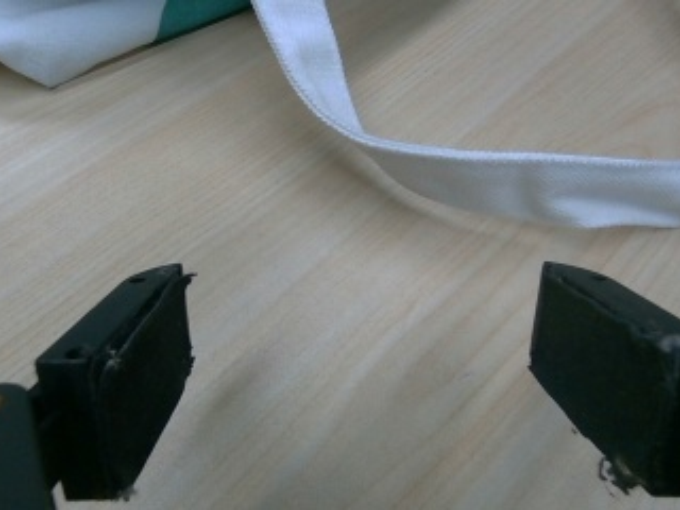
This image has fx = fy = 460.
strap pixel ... 532,185
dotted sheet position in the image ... not in the image
